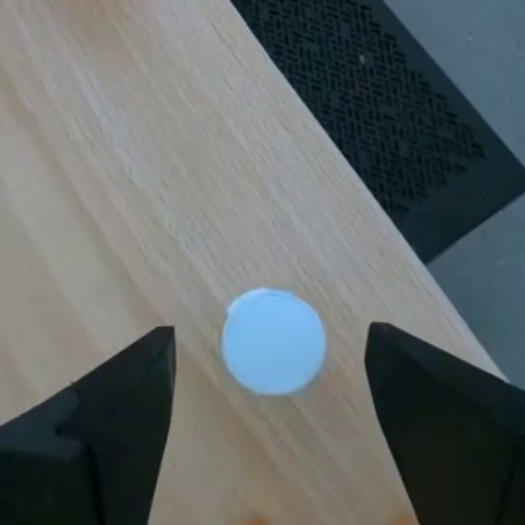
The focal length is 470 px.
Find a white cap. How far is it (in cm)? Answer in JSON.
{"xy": [273, 343], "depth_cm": 11.8}
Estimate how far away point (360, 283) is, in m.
0.179
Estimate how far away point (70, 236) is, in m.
0.188
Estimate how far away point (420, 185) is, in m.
0.601
